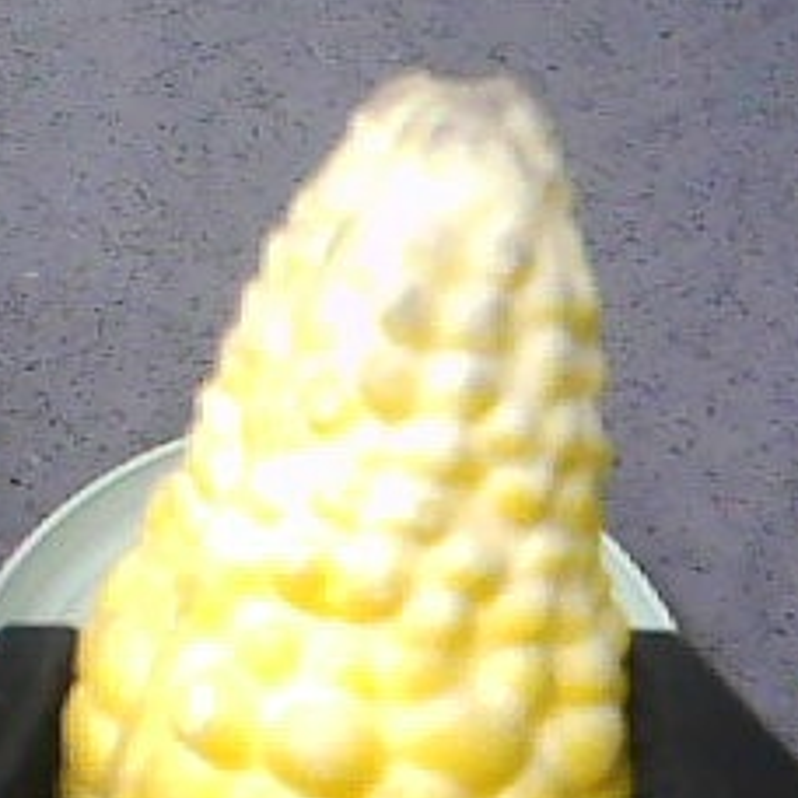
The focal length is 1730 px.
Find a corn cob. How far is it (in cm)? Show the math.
Pixel: (351, 701)
Edges: (83, 643), (622, 658)
Size in the image = √((622 − 83)² + (658 − 643)²) = 539 px
Physical size ≈ 3.3 cm
Depth = focal length × physical size ÷ size in the image = 1730 × 3.3 ÷ 539 = 10.6 cm
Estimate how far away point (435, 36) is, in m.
0.646
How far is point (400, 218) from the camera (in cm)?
10.2
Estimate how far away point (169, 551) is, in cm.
10.7
